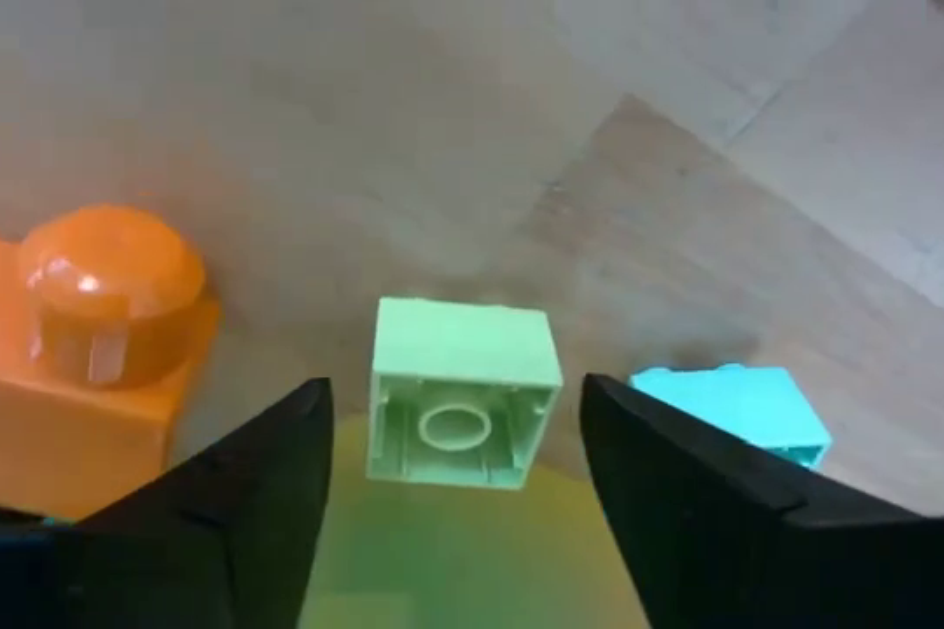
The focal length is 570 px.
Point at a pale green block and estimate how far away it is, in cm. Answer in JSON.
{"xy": [464, 392], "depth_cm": 10.1}
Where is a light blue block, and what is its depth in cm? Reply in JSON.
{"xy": [728, 407], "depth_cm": 11.0}
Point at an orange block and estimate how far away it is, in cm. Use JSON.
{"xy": [25, 350], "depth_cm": 8.9}
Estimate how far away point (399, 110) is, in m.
0.089
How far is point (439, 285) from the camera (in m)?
0.111
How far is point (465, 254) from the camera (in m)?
0.107
